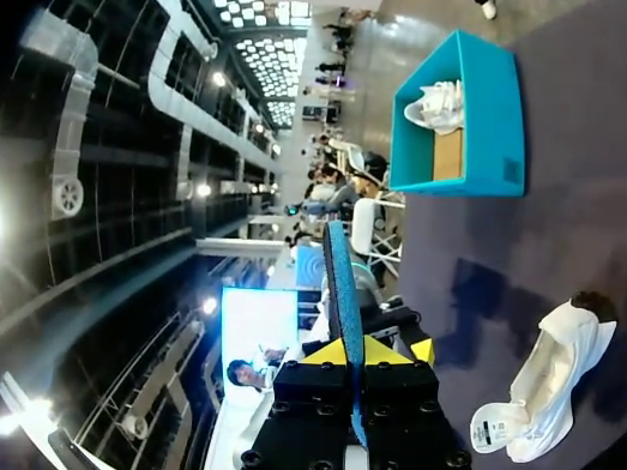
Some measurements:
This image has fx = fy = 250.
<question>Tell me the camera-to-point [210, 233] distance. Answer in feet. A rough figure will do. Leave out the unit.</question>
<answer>24</answer>
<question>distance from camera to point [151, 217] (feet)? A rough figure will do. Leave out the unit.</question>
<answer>17</answer>
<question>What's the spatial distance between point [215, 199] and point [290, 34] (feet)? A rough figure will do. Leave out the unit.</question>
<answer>18</answer>
